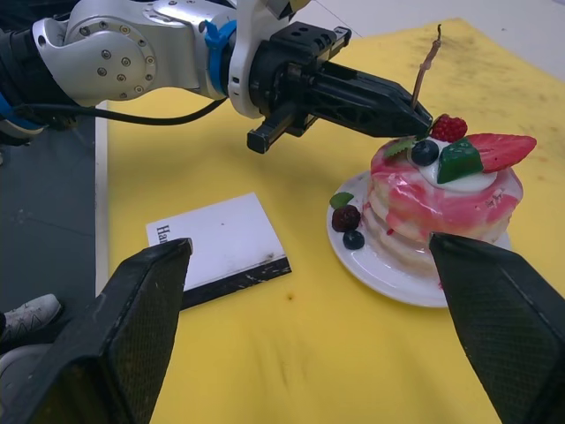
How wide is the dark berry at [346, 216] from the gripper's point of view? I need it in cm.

Around 1.9 centimetres

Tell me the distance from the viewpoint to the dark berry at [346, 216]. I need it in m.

Around 0.236 metres

